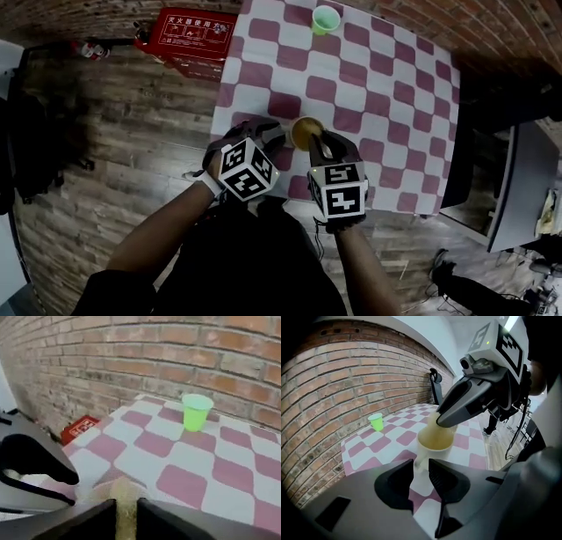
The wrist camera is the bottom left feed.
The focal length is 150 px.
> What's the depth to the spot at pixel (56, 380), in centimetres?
I'd estimate 88.2 centimetres.
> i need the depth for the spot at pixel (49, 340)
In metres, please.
It's about 0.707 metres away.
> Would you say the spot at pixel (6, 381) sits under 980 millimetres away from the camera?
No
